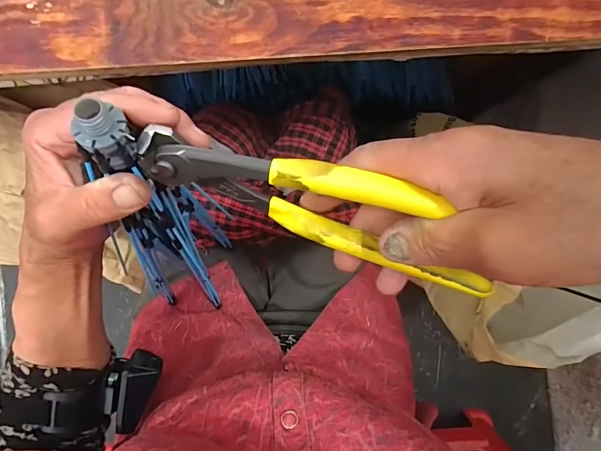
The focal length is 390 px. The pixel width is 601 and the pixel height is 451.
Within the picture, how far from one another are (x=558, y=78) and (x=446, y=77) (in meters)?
0.246

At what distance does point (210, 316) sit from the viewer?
48.8 centimetres

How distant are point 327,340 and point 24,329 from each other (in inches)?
11.19

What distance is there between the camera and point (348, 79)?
926 mm

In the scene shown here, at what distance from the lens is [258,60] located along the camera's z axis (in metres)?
0.333

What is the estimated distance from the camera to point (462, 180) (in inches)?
6.05

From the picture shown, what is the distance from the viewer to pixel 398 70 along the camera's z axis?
89.4 cm

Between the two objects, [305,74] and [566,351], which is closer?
[566,351]

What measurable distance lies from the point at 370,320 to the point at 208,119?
14.13 inches

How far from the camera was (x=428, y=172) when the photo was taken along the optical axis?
162 mm

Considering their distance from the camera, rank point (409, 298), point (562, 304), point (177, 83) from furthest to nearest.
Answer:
point (409, 298) → point (177, 83) → point (562, 304)

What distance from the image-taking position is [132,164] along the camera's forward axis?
198mm

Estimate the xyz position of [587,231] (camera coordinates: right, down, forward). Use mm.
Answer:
(95, 2, 131)

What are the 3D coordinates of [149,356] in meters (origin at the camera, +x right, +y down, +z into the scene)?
(-0.129, 0.113, 0.338)

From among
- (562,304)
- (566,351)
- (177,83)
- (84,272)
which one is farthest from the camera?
(177,83)

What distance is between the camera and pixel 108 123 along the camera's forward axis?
0.588 feet

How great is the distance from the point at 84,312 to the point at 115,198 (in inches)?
5.60

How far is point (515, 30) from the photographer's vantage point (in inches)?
13.72

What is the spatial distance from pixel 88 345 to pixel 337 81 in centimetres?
78.1

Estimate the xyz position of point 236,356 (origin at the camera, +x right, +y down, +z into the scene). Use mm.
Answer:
(-68, 138, 416)

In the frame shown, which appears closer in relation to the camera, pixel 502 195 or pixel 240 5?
pixel 502 195
